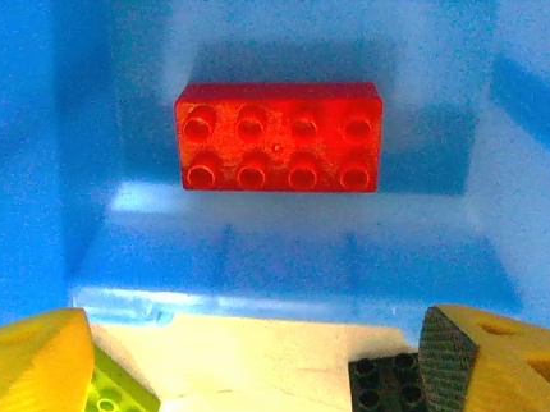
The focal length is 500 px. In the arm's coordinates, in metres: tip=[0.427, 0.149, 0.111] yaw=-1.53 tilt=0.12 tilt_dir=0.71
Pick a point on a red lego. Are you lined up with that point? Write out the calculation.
Red lego: at (278, 137)
Where the gripper would land: (271, 176)
Offset right in the picture ~ 0.001 m
Offset up in the picture ~ 0.012 m
Picture right, in the arm's axes = (cos(yaw), sin(yaw)) = (cos(-1.53), sin(-1.53)) = (0.041, -0.999)
Picture up, in the arm's axes = (-sin(yaw), cos(yaw)) = (0.999, 0.041)
Move = offset right * picture right + offset up * picture up = 0.001 * (0.041, -0.999) + 0.012 * (0.999, 0.041) = (0.012, -0.001) m
Target = tip + move = (0.427, 0.149) + (0.012, -0.001) = (0.439, 0.148) m
Length of the move = sqrt(0.012**2 + (-0.001)**2) = 0.012 m
Lined up (within 0.02 m)? 0.012 < 0.02, so yes
